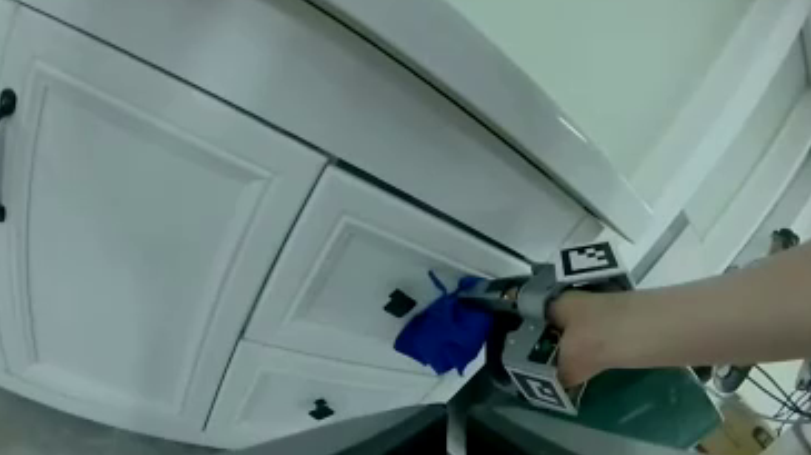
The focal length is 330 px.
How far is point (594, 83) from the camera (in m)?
0.987
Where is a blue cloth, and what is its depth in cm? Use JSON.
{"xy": [445, 336], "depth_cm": 35.2}
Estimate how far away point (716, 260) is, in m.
1.719
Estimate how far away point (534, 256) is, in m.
0.415
